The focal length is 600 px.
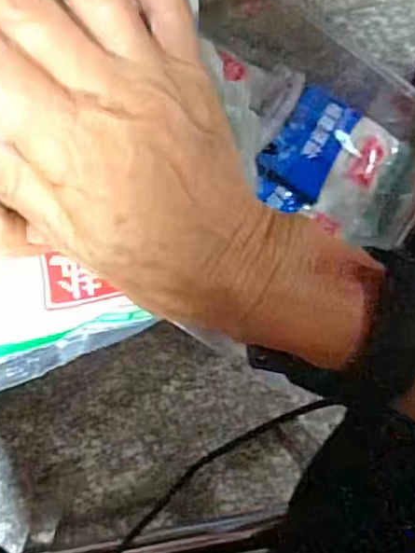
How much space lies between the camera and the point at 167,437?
0.68 meters

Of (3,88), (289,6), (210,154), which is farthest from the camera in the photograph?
(289,6)

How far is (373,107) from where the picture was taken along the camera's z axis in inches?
24.47

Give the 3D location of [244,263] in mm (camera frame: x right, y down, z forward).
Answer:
(13, -5, 210)

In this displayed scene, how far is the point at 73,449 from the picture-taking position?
66.3cm

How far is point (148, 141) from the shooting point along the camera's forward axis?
0.19 meters

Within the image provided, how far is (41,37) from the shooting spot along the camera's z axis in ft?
0.56

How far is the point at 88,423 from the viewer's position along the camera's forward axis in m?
0.66

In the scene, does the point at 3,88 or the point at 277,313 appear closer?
the point at 3,88

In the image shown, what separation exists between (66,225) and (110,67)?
5.2 cm

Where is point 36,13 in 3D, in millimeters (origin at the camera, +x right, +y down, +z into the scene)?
(-49, -75, 167)

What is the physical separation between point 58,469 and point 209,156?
1.798 ft

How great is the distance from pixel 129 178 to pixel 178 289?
4.3cm

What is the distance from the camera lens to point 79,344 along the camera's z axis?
0.26m

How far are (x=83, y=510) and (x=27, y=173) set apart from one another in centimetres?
57.1

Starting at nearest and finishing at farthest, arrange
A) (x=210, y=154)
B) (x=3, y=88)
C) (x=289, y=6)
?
(x=3, y=88) → (x=210, y=154) → (x=289, y=6)

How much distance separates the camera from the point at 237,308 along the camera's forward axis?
209 mm

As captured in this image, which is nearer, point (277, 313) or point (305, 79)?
point (277, 313)

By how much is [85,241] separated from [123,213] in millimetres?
16

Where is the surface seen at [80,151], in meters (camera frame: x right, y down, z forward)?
(-0.038, -0.038, 0.178)

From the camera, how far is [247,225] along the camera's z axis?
214 millimetres

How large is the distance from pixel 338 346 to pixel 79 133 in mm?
113

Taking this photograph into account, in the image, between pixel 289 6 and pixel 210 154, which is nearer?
pixel 210 154
